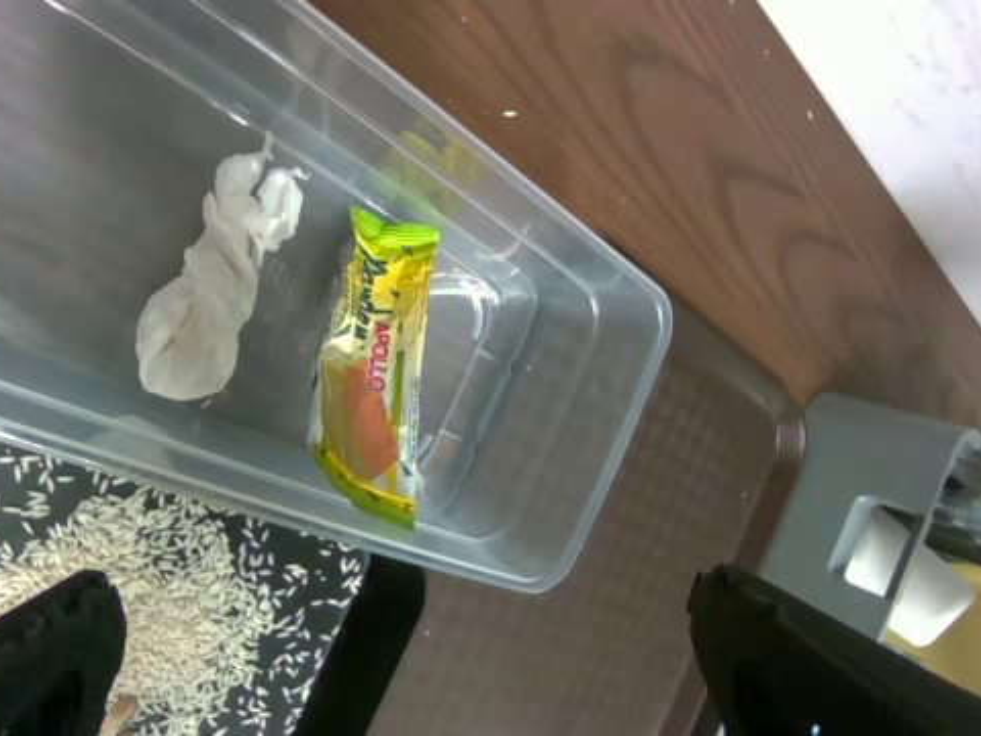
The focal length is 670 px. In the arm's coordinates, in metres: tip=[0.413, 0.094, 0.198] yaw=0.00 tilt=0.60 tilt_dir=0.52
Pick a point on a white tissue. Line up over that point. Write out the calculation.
White tissue: pixel (195, 317)
Spot straight below the gripper: (155, 388)
Offset right in the image ≈ 0.015 m
Offset up in the image ≈ 0.025 m
Image right, in the arm's axes = (cos(yaw), sin(yaw)) = (cos(0.00), sin(0.00)) = (1.000, 0.000)
Image up, in the arm's axes = (-sin(yaw), cos(yaw)) = (0.000, 1.000)
Move = offset right × image right + offset up × image up = 0.015 × (1.000, 0.000) + 0.025 × (0.000, 1.000) = (0.015, 0.025) m
Target = tip + move = (0.413, 0.094) + (0.015, 0.025) = (0.428, 0.119) m
Distance to move = √(0.015² + 0.025²) = 0.029 m
Lined up to begin with (within 0.02 m)? 0.029 ≥ 0.02, so no
